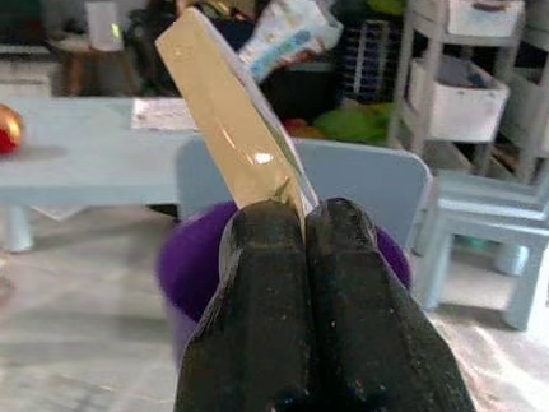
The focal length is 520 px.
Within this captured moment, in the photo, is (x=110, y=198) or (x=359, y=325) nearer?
(x=359, y=325)

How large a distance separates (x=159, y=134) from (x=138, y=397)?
56.2 centimetres

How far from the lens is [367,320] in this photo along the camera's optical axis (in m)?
0.065

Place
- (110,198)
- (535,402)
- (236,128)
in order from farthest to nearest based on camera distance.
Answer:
(535,402) → (110,198) → (236,128)

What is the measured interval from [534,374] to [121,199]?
100.0 cm

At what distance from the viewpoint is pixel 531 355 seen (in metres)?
1.266

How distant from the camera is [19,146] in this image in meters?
1.052

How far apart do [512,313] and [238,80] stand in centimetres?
139.7

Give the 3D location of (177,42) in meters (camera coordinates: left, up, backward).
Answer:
(0.027, 0.045, -0.141)

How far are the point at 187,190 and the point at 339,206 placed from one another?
67.0 centimetres

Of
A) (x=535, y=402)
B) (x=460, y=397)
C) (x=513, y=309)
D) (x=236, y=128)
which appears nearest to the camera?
(x=460, y=397)

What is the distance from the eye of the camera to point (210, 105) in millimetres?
130

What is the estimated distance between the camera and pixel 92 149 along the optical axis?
3.482 ft

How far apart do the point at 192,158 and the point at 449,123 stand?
0.987 m

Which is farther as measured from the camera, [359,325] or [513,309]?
[513,309]

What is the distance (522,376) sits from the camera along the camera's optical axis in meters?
1.204

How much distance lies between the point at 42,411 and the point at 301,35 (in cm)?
118.8

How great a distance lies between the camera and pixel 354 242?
0.263ft

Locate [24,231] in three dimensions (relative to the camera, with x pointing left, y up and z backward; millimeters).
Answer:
(712, -74, -1452)

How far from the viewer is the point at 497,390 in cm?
116.6

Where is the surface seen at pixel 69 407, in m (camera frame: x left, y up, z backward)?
(0.417, -0.409, -1.049)

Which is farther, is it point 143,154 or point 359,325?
point 143,154

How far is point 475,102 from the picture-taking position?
144.7cm
